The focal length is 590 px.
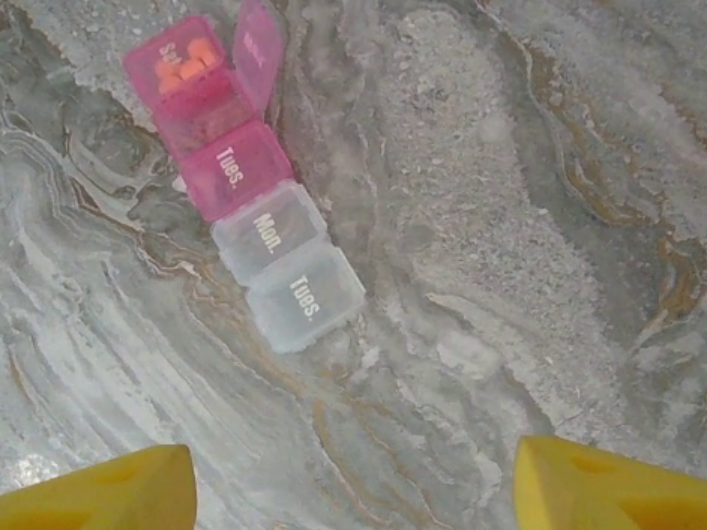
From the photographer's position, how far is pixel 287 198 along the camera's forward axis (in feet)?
0.732

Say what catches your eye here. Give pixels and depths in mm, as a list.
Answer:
- pill box (240,186): 226 mm

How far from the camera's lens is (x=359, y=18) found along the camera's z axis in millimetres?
257

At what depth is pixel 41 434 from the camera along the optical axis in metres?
0.243

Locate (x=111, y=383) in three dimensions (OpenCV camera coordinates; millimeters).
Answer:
(-101, 49, 243)

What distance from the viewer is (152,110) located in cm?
23.8

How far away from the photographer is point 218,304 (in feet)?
0.799

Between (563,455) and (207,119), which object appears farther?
(207,119)

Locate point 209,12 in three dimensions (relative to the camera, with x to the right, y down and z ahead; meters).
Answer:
(-0.067, -0.117, 0.266)

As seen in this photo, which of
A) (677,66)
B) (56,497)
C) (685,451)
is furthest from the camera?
(677,66)

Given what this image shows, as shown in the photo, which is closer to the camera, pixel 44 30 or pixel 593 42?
pixel 593 42

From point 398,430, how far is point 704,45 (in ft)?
0.655

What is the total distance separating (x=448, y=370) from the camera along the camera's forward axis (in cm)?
22.9

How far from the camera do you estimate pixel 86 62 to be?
0.269 metres

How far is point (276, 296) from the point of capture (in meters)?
0.218

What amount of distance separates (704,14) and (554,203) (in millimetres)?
103

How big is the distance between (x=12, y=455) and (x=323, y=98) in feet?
0.655

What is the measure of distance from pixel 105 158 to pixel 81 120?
2.3 cm
